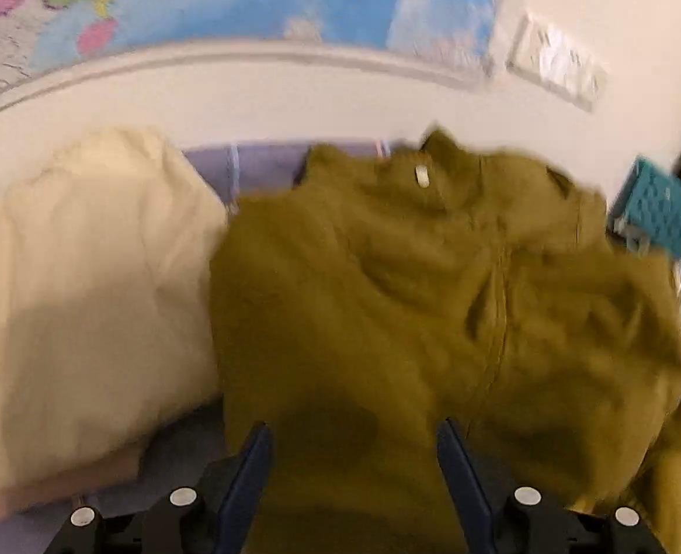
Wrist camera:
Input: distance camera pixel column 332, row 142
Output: It's roughly 15.1 inches from the lens.
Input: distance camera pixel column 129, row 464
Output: It's roughly 5.2 inches from the lens.
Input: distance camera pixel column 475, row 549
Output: It's roughly 2.4 inches from the lens.
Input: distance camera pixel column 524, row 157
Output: It's roughly 14.3 inches from the lens.
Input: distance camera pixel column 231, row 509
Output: It's roughly 2.7 inches from the lens.
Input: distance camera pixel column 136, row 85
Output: It's roughly 10.3 inches from the lens.
